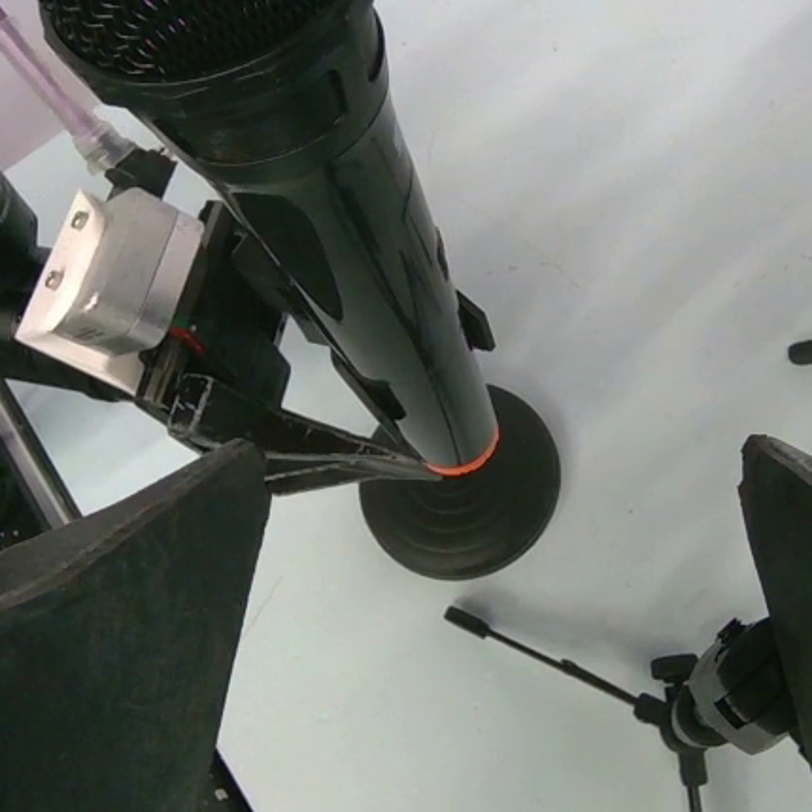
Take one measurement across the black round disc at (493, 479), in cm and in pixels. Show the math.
True size ≈ 10.6 cm
Edges: (393, 556), (551, 436)
Size in the image = √((551 − 393)² + (556 − 436)²) = 198 px
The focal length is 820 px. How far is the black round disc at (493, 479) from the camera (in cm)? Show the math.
Distance = focal length × true size ÷ size in the image = 820 × 10.6 ÷ 198 = 43.9 cm
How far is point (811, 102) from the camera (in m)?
0.525
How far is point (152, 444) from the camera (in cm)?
49.3
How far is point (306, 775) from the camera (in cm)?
39.6
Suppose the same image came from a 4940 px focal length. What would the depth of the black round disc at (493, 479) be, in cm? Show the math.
Distance = focal length × true size ÷ size in the image = 4940 × 10.6 ÷ 198 = 264.5 cm
